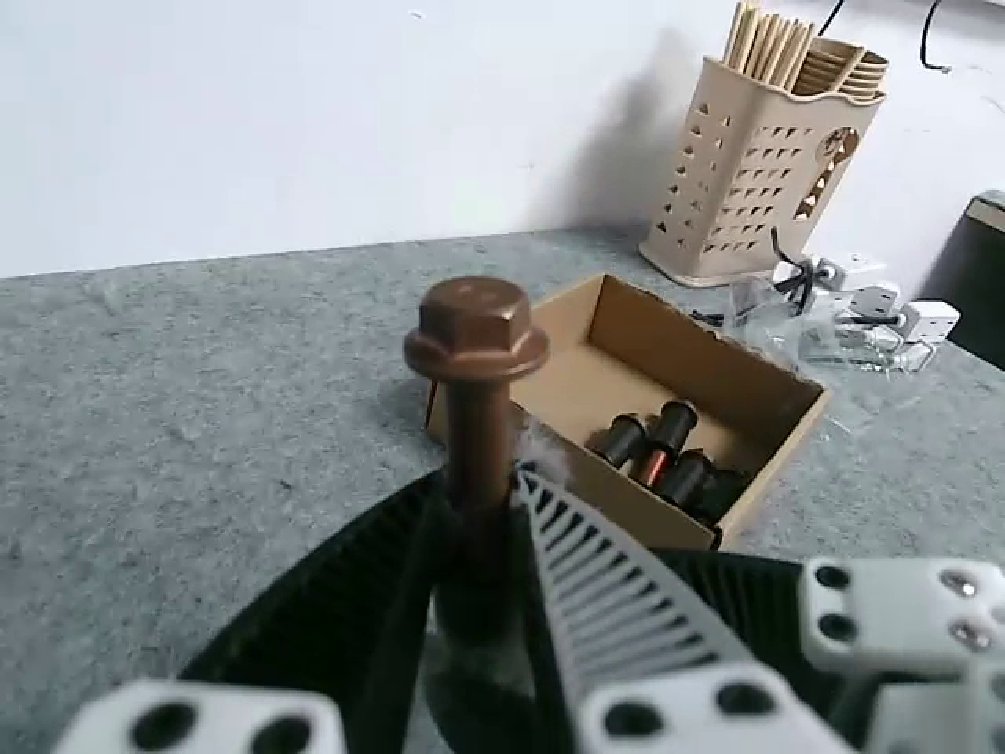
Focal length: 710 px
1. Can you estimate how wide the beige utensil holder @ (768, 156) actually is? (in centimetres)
Approximately 13.2 cm.
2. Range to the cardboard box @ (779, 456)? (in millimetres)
Somewhere near 305 mm.
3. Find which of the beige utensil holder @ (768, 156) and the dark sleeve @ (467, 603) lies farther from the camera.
The more distant is the beige utensil holder.
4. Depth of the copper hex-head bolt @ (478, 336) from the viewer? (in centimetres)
Its depth is about 10.3 cm.
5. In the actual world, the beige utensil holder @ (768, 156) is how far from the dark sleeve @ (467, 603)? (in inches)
Somewhere around 18.5 in.
